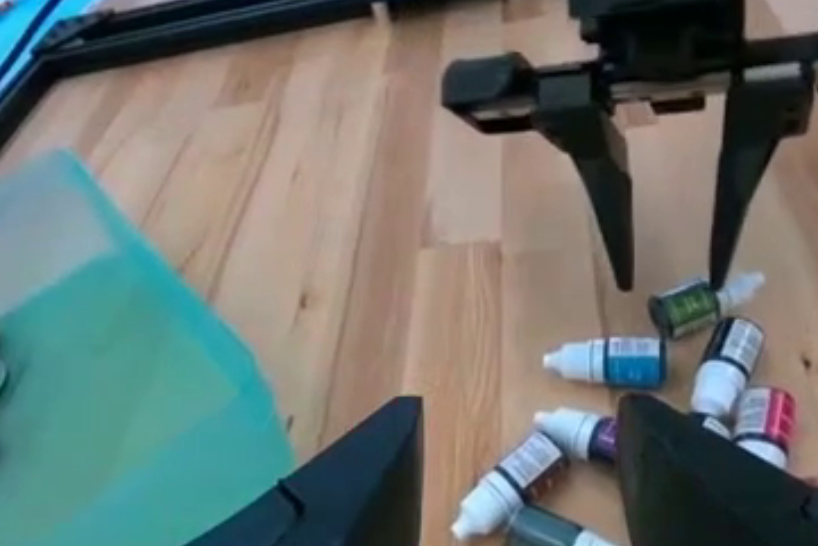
If every pixel's x were replaced by width minus x, which side would the small dark food coloring bottle located at (547, 538) land on, left or right?
=> Left.
Pushed sideways the long way to the frame's border, which border does the small dark food coloring bottle located at (547, 538) hit, right or left?
=> Left.
